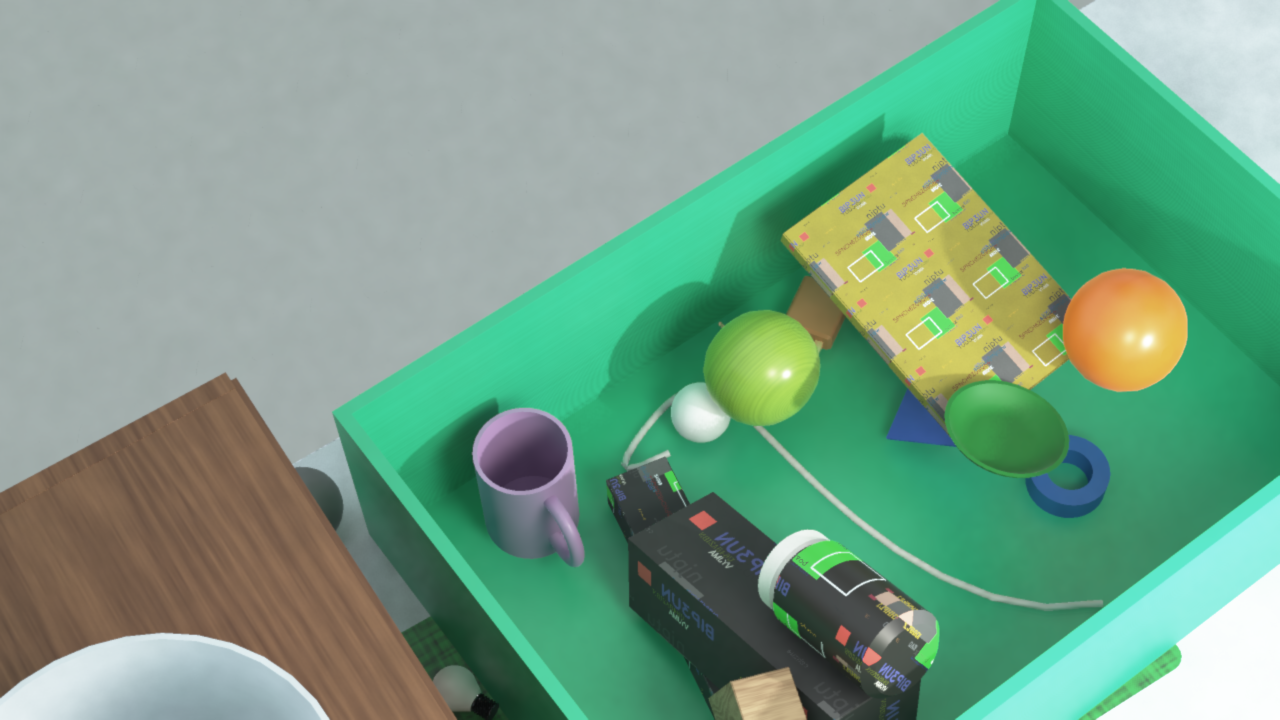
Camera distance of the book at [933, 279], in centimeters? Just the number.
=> 136
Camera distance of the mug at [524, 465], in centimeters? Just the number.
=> 141
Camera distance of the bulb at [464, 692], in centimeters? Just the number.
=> 131
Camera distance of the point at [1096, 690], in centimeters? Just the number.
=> 129
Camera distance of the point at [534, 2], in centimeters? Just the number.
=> 281
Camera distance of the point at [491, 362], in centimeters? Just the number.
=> 132
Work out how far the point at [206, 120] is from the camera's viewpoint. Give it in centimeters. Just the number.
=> 271
